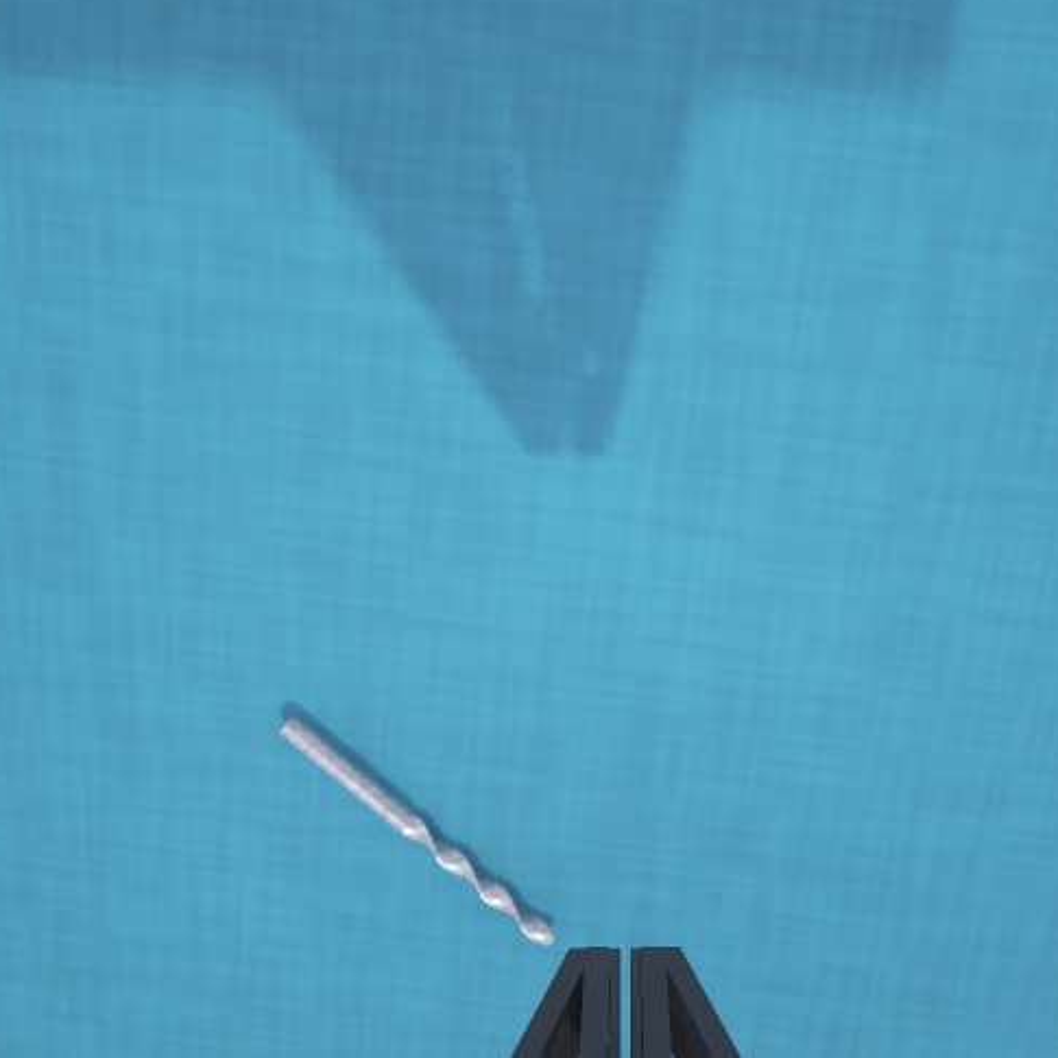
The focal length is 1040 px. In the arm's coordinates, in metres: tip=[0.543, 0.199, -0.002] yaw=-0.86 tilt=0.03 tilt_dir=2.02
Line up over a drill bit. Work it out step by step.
Drill bit: at (409, 823)
Spot straight below the gripper: (636, 701)
Error right in the picture ~ -0.033 m
Error up in the picture ~ -0.019 m
Picture right, in the arm's axes = (cos(yaw), sin(yaw)) = (cos(-0.86), sin(-0.86)) = (0.652, -0.758)
Picture up, in the arm's axes = (-sin(yaw), cos(yaw)) = (0.758, 0.652)
Move = error right * picture right + error up * picture up = -0.033 * (0.652, -0.758) + (-0.019) * (0.758, 0.652) = (-0.036, 0.013) m
New position = tip + move = (0.543, 0.199) + (-0.036, 0.013) = (0.507, 0.212) m
Length of the move = sqrt((-0.036)**2 + 0.013**2) = 0.038 m
Lined up to begin with (within 0.02 m)? 0.038 >= 0.02, so no
